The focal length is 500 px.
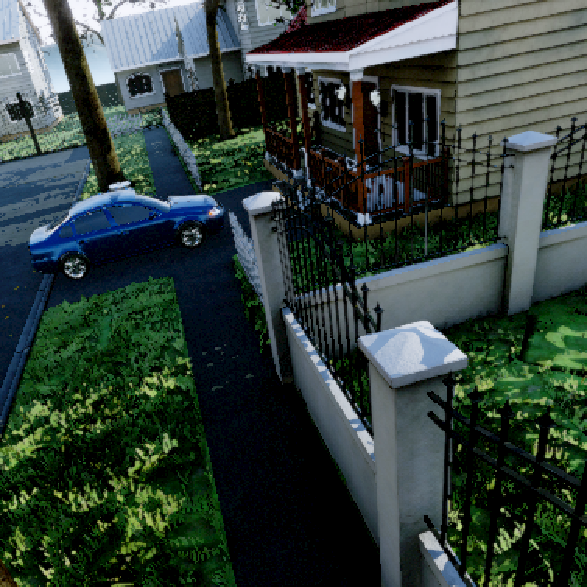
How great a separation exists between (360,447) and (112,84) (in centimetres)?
5394

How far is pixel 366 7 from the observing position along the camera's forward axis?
12.0 m

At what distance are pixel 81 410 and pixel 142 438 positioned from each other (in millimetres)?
1302

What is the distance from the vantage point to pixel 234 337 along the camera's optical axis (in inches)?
310

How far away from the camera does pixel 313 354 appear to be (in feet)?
17.0

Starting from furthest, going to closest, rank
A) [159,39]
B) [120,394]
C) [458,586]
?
[159,39] > [120,394] > [458,586]

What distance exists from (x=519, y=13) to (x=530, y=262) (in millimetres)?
4954

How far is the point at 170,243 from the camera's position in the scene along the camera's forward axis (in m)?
11.4

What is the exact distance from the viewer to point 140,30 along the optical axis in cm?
3867

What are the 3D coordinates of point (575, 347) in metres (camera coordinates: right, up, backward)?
(3.41, -0.69, -6.41)

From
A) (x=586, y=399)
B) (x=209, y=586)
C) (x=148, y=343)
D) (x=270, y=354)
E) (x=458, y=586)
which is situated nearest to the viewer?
(x=458, y=586)

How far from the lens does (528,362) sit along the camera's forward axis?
6.31 metres

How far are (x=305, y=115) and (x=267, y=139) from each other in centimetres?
464

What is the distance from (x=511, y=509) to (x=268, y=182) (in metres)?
12.5

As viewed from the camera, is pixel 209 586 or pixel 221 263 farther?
pixel 221 263

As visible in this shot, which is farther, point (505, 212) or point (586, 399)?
point (505, 212)

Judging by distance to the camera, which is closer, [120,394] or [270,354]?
[120,394]

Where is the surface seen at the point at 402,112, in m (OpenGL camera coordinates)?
(2.34, 3.95, -11.59)

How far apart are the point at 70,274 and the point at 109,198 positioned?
1.96 metres

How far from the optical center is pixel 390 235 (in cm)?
1008

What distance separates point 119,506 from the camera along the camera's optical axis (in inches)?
195

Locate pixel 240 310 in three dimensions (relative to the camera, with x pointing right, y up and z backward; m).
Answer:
(-0.96, -0.32, -8.63)

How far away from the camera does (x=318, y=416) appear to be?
18.3ft
